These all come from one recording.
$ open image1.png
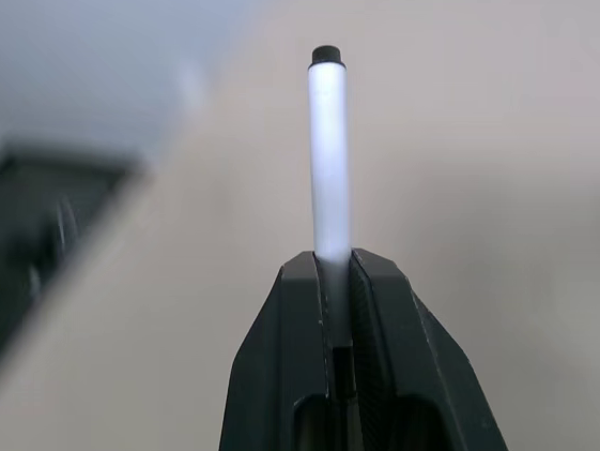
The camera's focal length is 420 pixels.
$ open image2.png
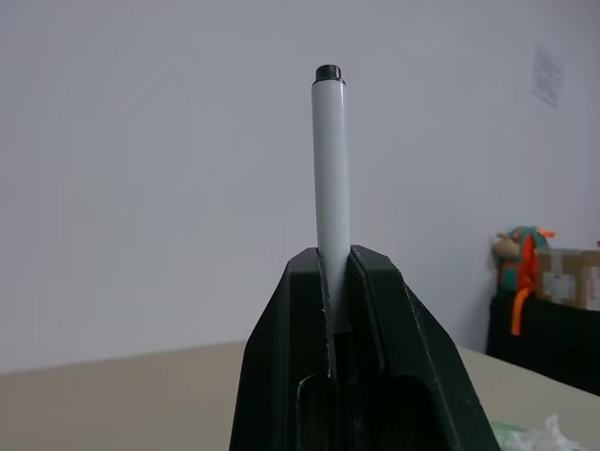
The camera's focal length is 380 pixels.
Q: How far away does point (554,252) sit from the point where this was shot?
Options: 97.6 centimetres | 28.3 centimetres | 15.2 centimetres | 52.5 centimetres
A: 97.6 centimetres
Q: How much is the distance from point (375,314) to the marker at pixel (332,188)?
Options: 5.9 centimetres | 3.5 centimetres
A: 3.5 centimetres
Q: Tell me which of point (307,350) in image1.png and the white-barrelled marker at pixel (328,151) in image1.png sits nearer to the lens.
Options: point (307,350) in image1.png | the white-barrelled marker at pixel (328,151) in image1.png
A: point (307,350) in image1.png
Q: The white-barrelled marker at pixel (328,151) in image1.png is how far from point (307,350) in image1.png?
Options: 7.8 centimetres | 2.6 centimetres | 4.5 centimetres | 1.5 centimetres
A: 4.5 centimetres
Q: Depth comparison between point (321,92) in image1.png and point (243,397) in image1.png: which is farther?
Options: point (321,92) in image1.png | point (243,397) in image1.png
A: point (321,92) in image1.png
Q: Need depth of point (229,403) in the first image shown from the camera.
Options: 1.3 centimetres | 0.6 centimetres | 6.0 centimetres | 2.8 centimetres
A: 6.0 centimetres
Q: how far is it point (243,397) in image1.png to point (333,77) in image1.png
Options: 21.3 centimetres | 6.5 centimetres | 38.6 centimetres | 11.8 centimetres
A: 6.5 centimetres
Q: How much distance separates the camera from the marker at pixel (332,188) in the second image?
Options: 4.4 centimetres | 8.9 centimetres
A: 8.9 centimetres
